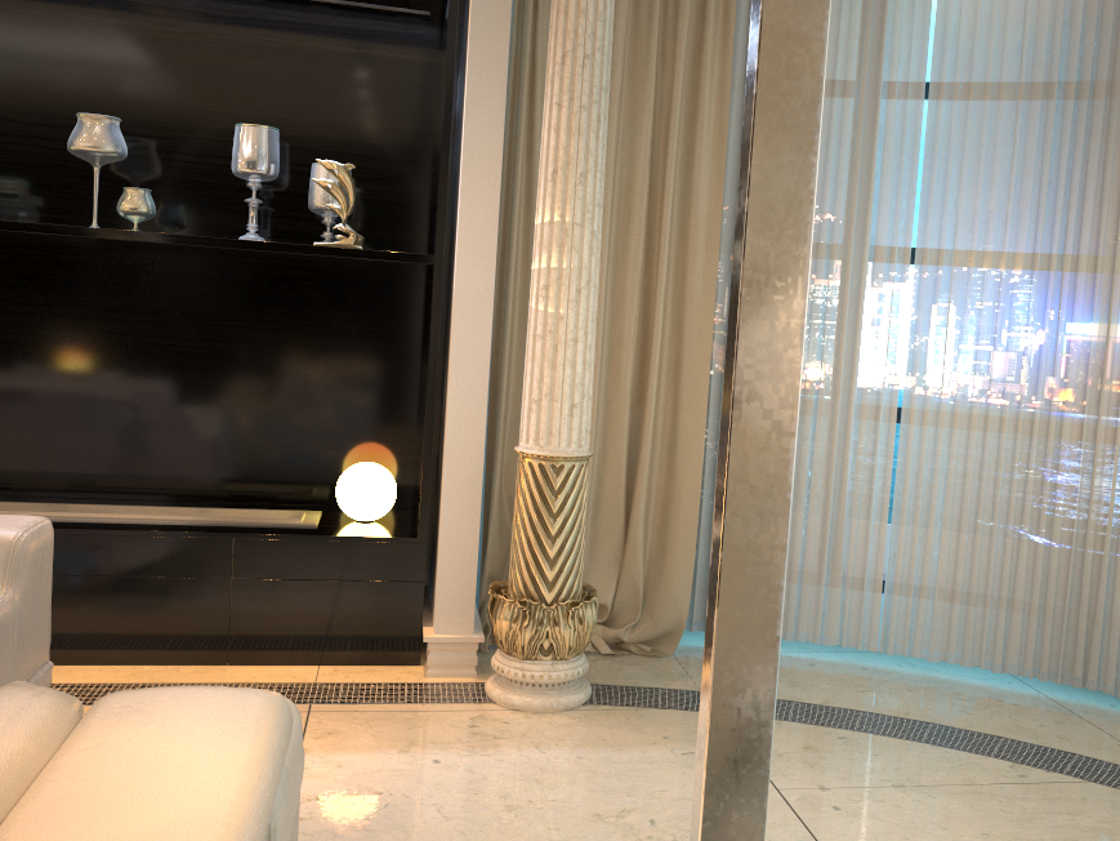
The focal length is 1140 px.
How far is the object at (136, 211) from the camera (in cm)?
385.7
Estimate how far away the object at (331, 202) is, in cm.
409.5
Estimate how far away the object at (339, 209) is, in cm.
386.4
